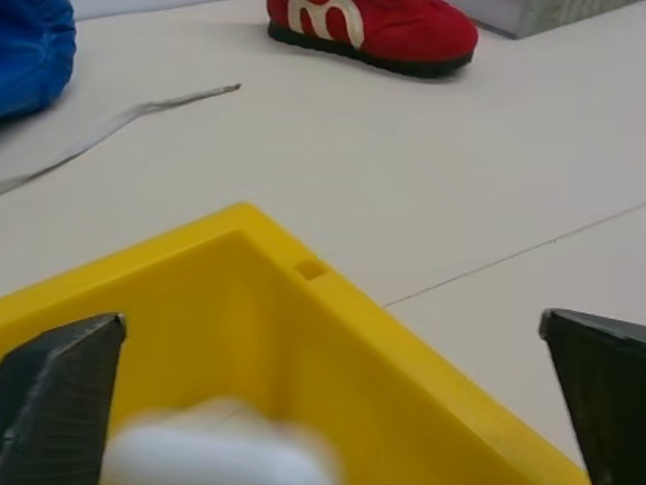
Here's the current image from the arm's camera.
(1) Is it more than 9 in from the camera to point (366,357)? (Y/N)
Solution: N.
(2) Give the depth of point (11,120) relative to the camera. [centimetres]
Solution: Close to 40.5 cm.
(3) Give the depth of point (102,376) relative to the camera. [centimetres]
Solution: Roughly 8.8 cm.
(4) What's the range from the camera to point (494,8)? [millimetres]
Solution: It's roughly 590 mm from the lens.
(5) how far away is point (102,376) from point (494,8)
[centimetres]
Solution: That's roughly 58.5 cm.
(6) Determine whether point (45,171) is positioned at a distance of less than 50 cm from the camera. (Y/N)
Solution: Y.
